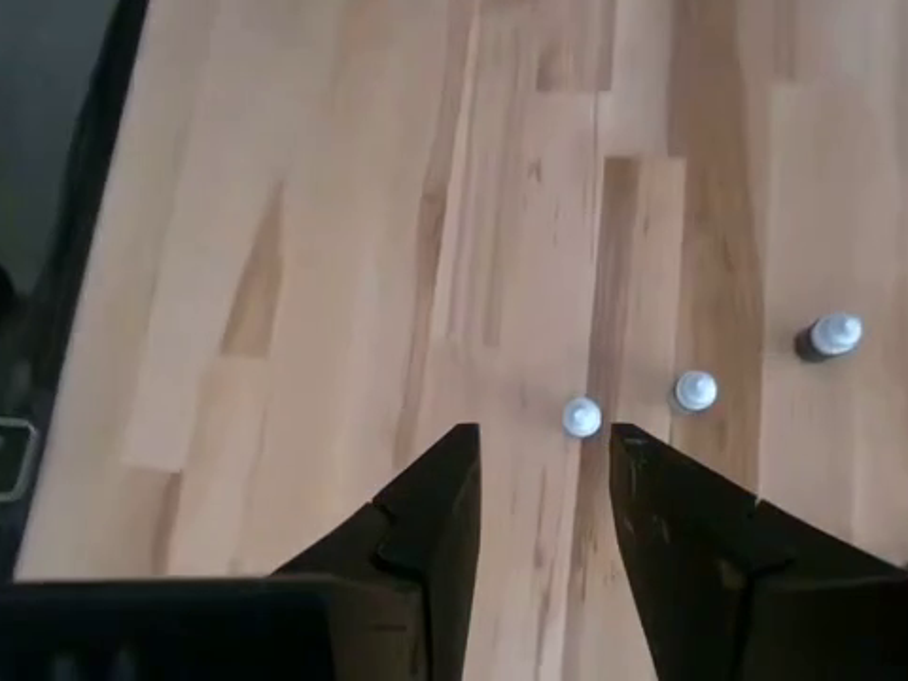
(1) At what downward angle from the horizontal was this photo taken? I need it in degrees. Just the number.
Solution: 74
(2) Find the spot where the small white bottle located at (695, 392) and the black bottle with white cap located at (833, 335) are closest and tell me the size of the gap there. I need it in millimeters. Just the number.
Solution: 52
